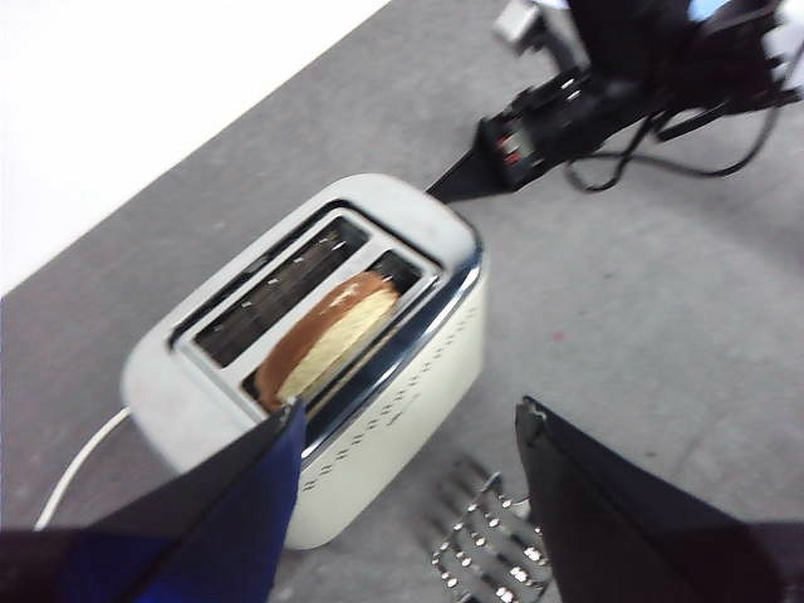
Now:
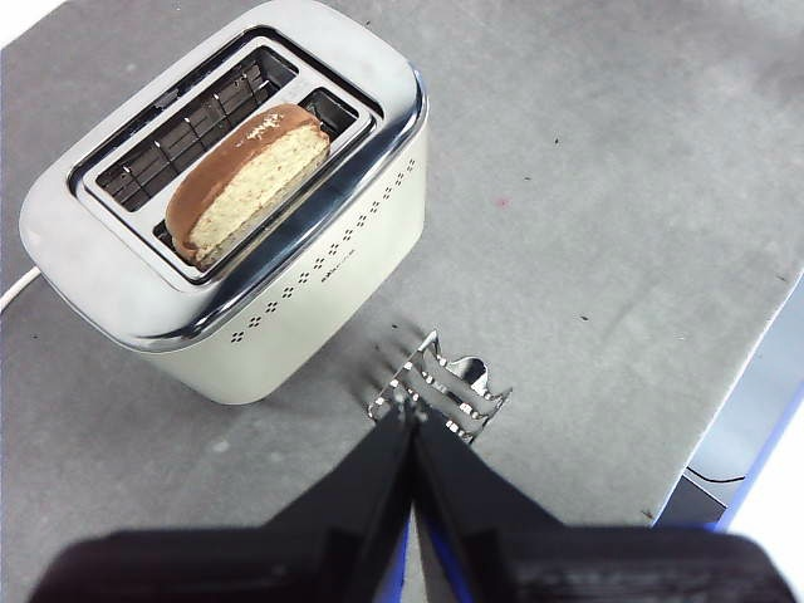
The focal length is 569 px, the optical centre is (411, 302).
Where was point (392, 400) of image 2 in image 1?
[457, 545]
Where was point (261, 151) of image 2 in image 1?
[342, 316]
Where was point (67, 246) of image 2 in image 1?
[164, 400]
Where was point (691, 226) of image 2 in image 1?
[753, 358]
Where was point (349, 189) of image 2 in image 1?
[416, 339]
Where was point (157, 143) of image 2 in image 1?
[246, 303]
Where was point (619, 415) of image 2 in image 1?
hidden
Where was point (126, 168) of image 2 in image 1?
[218, 325]
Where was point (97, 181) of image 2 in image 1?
[193, 339]
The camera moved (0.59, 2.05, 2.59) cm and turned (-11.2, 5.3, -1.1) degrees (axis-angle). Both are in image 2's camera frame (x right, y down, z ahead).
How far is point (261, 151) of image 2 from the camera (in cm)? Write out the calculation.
Match in image 1: (342, 316)
Lens distortion: small
Corrected for the turn = (342, 316) rotated by (11.2, -5.3, 1.1) degrees = (287, 201)
Parallax in y = 201 - 151 = 50 px
Pixels from centre = 201 - 302 = -101 px
Depth = (focal length * move down - pixels from centre * move ahead) / parallax = (569 * 2.05 - (-101) * 2.59) / 50 = (1166.45 - (-261.59)) / 50 = 1428.04 / 50 = 28.6 cm
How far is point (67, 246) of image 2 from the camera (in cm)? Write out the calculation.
Match in image 1: (164, 400)
Lens distortion: small
Corrected for the turn = (164, 400) rotated by (11.2, -5.3, 1.1) degrees = (102, 284)
Parallax in y = 284 - 246 = 38 px
Pixels from centre = 284 - 302 = -18 px
Depth = (focal length * move down - pixels from centre * move ahead) / parallax = (569 * 2.05 - (-18) * 2.59) / 38 = (1166.45 - (-46.62)) / 38 = 1213.07 / 38 = 31.9 cm
